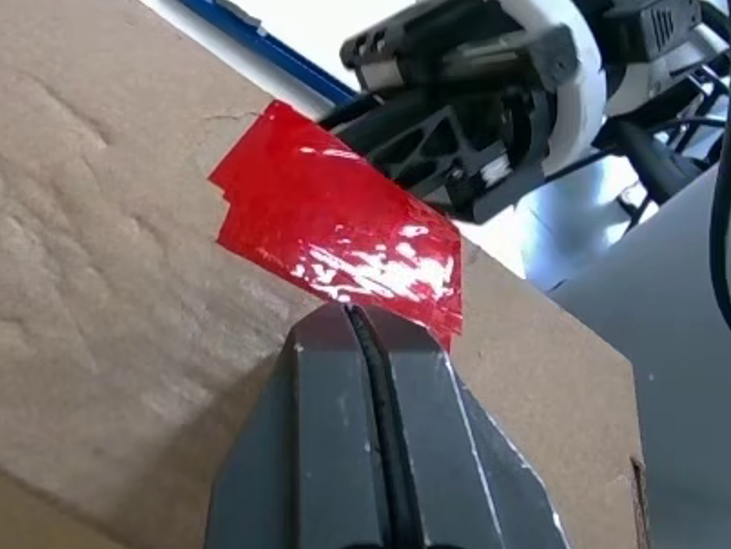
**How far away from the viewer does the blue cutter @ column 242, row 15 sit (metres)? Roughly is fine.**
0.37 m.

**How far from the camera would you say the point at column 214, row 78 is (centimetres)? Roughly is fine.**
13 cm.

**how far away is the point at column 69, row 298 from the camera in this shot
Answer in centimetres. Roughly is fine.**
10 cm.

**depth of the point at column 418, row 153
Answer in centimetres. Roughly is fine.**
20 cm.

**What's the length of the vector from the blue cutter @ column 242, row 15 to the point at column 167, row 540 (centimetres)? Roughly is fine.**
34 cm.

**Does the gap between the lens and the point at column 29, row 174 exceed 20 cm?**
No.

